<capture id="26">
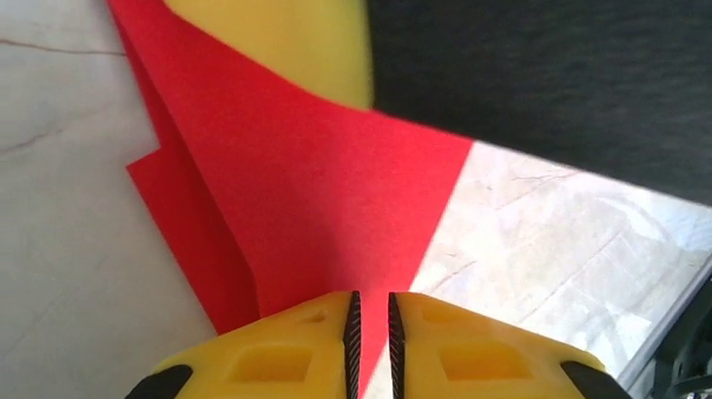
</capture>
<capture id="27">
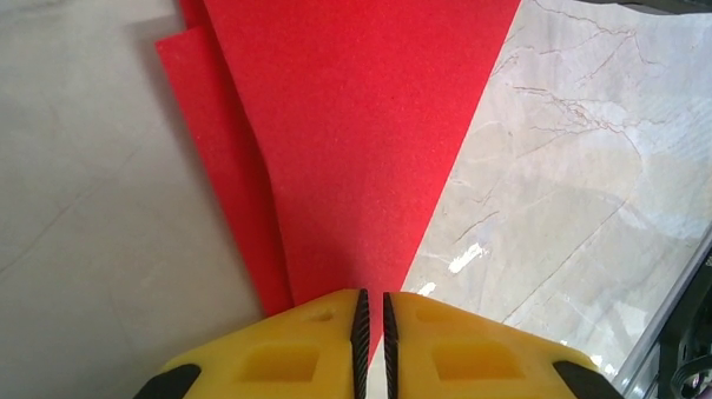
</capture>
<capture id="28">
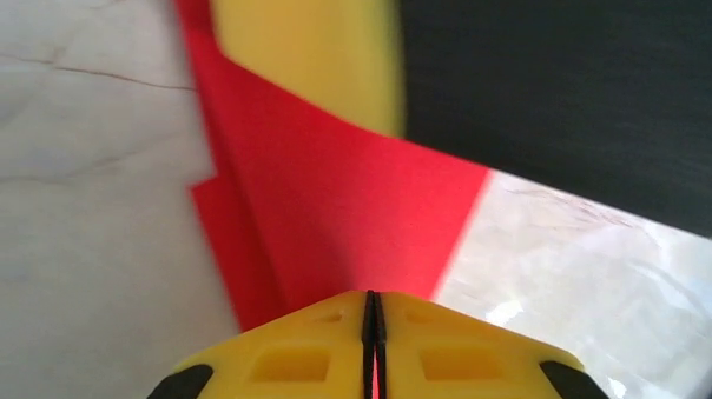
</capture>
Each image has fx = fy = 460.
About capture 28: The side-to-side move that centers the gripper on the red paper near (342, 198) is 0.7 cm left.
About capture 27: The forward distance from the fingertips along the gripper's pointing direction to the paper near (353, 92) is 1.3 cm.
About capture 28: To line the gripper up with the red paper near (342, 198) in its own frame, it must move 1.7 cm up.
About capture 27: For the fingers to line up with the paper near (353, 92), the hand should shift 0.4 cm left.
